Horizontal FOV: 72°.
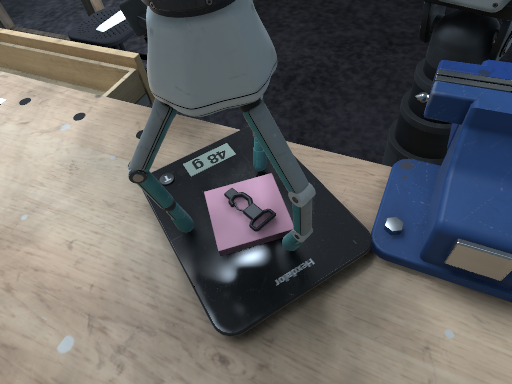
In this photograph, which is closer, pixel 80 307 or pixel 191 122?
pixel 80 307

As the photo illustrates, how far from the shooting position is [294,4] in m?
2.605

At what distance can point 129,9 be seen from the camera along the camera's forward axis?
0.254 metres

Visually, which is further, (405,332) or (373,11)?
(373,11)

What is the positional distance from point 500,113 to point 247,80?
203mm

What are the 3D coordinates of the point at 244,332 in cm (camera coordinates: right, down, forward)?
(-1.0, 11.7, 29.6)

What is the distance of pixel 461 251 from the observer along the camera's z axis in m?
0.280

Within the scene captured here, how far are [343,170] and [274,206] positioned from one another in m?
0.109

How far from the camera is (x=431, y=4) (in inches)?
22.22

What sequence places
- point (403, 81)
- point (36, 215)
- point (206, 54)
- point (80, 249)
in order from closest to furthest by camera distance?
point (206, 54) → point (80, 249) → point (36, 215) → point (403, 81)

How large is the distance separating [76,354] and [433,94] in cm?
38.0

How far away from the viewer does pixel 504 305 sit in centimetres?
30.3

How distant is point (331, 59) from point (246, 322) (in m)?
2.076

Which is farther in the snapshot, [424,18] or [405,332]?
[424,18]

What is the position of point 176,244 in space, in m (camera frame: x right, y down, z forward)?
(-0.079, 0.052, 0.353)

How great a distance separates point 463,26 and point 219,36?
21.23 inches

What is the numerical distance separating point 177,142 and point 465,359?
0.388 m

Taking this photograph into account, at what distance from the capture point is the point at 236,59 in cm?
19.8

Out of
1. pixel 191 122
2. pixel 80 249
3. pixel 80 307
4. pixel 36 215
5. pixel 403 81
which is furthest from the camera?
pixel 403 81

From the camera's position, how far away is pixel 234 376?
290 millimetres

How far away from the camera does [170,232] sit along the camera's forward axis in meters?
0.363

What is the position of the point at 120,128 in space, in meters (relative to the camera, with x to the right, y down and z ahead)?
(-0.193, -0.090, 0.505)

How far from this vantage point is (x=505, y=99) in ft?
0.916
